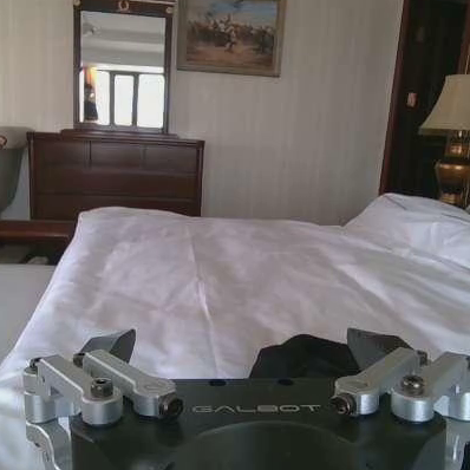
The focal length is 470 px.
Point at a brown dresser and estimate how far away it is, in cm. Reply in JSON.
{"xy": [82, 169], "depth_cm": 307.2}
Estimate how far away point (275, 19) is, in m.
3.50
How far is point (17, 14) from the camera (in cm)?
324.9
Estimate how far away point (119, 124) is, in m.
3.49
